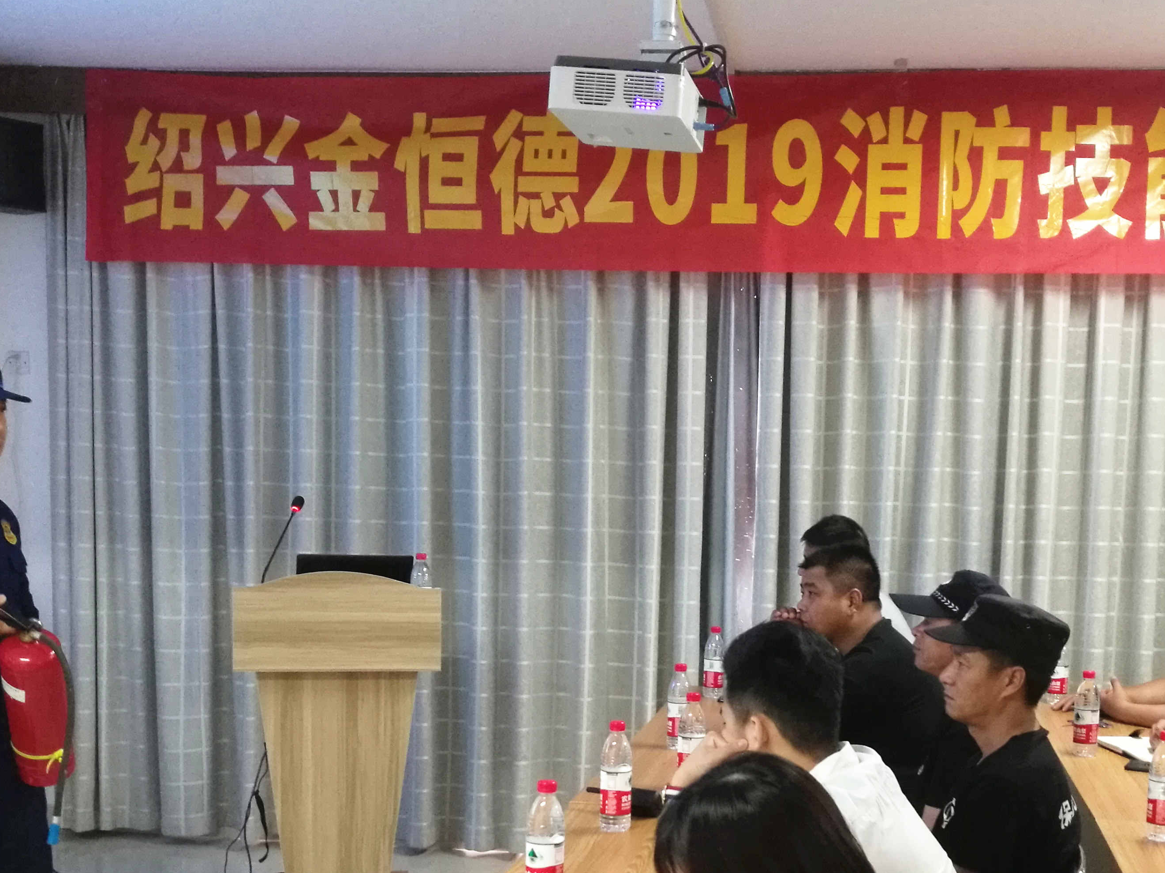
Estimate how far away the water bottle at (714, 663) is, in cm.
509.4
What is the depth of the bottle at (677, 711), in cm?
425.5
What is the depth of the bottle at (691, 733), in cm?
374.6
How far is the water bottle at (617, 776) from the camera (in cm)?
331.0
